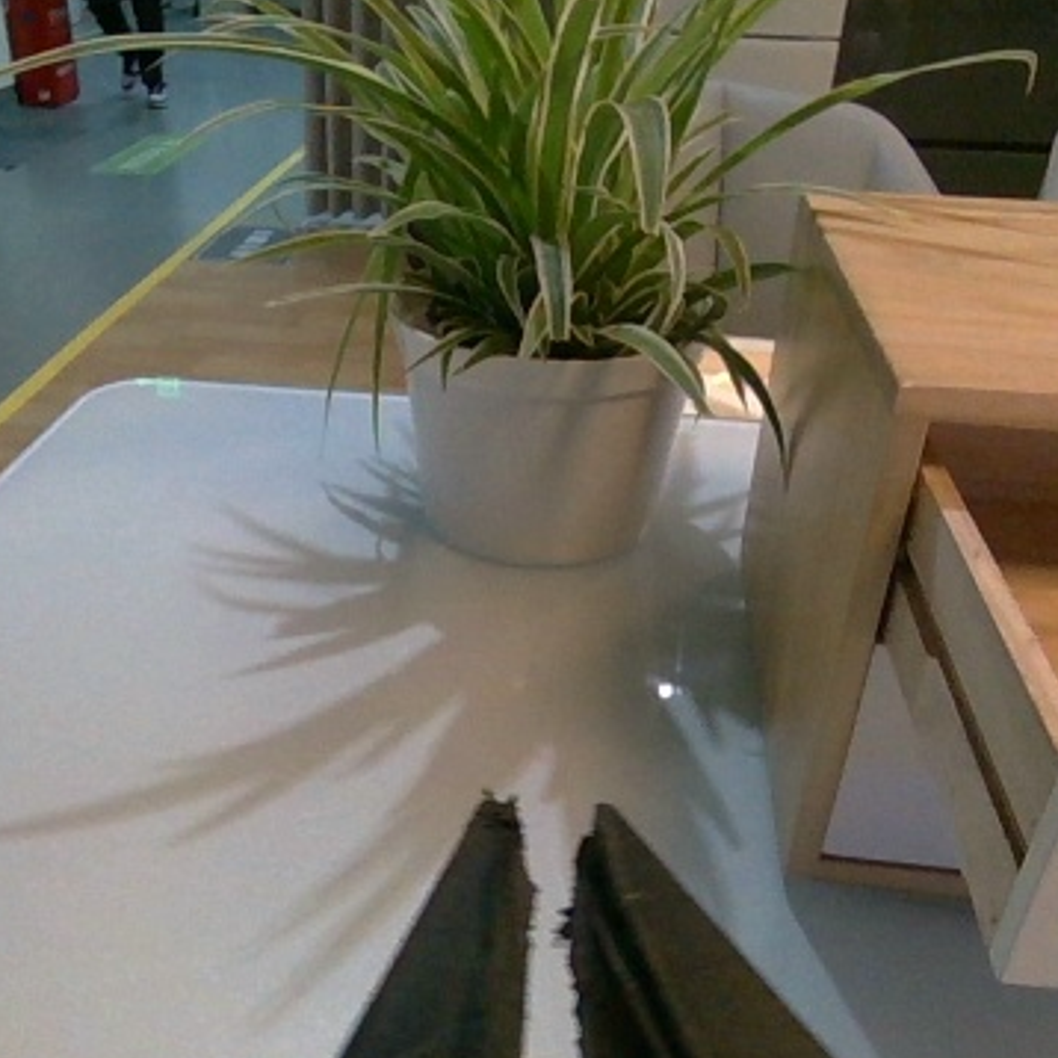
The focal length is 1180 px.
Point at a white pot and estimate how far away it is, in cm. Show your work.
Position in the image: (542, 456)
Edge pixels: (415, 435), (663, 475)
Span in pixels = √((663 - 415)² + (475 - 435)²) = 251 px
Real span ≈ 14.1 cm
Distance from the camera = focal length · real span / span in pixels = 1180 · 14.1 / 251 = 66.3 cm
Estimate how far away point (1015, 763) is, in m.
0.279
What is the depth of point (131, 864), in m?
0.477
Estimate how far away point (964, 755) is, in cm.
31.6
